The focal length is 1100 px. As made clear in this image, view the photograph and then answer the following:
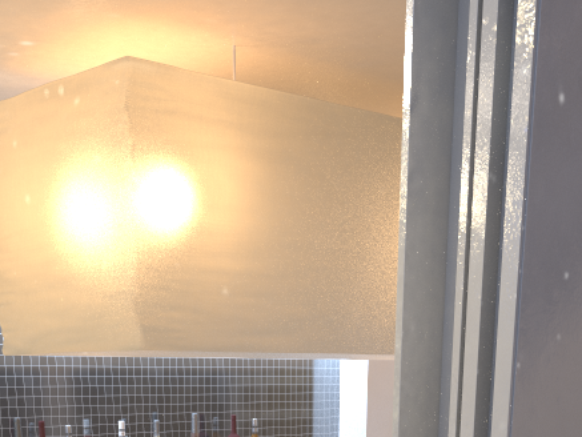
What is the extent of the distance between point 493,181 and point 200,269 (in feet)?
2.91

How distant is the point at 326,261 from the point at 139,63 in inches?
19.1

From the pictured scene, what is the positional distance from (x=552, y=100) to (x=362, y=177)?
1.11m

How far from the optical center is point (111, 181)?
198 centimetres

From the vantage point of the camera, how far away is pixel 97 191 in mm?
2010

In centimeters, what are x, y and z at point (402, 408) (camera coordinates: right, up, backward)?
(12, -19, -126)

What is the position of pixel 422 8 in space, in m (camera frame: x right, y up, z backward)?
(0.13, 0.19, -1.32)

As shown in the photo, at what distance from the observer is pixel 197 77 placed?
2.06 meters

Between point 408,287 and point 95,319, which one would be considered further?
point 95,319

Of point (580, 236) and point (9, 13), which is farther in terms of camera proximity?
point (9, 13)

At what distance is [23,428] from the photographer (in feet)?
9.93

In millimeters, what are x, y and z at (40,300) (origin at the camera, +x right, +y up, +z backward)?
(-448, -129, -2125)

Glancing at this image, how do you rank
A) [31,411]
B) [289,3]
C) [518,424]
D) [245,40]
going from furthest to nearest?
[31,411] → [245,40] → [289,3] → [518,424]

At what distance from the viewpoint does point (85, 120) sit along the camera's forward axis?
203cm

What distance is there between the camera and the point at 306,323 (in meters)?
2.18

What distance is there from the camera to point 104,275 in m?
1.98

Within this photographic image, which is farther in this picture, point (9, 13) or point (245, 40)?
point (245, 40)

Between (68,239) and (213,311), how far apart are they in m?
0.27

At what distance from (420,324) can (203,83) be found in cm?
88

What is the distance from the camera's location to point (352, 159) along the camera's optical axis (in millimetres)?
2298

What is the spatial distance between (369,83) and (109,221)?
0.66 m

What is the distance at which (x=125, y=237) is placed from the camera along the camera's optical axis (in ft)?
6.37

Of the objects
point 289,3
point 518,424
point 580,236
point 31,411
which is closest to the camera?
point 518,424
